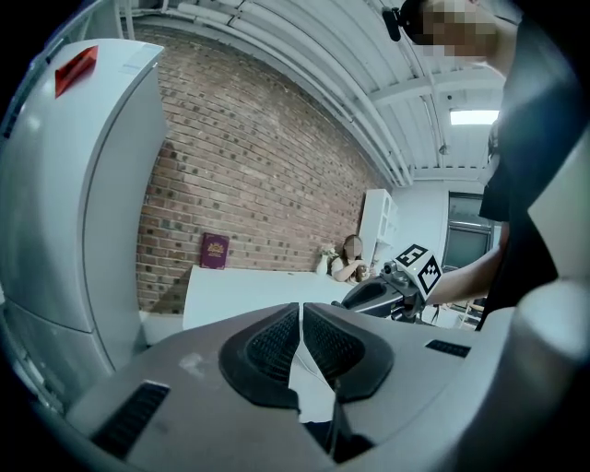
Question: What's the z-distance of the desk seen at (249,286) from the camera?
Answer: The camera sees the desk seen at (249,286) at a depth of 0.739 metres.

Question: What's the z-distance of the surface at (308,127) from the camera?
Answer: The camera sees the surface at (308,127) at a depth of 1.135 metres.

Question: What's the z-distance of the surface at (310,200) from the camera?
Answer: The camera sees the surface at (310,200) at a depth of 1.268 metres.

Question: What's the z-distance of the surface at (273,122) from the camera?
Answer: The camera sees the surface at (273,122) at a depth of 0.929 metres.

